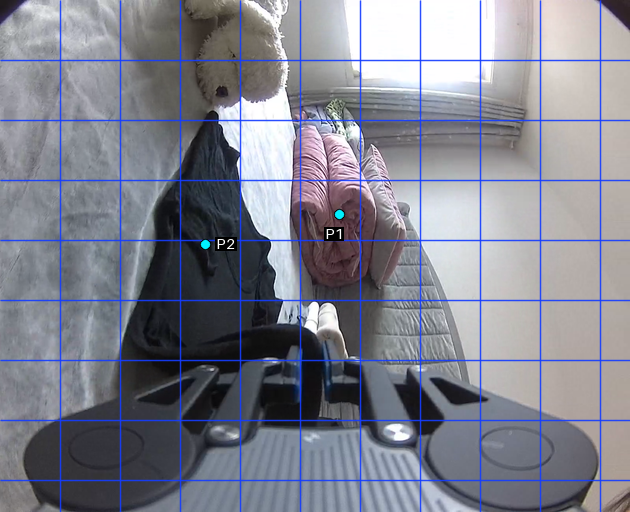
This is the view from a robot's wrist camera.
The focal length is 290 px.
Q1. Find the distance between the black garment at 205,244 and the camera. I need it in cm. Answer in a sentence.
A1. I'd estimate 27.8 centimeters.

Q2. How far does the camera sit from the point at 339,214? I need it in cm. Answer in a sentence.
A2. It's 107.0 centimeters away.

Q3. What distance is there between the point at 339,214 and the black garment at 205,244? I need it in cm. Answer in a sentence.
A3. That's roughly 84.3 centimeters.

